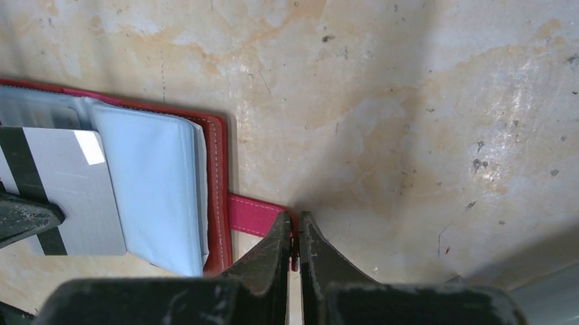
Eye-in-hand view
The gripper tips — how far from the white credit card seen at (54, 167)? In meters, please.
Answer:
Approximately 0.135 meters.
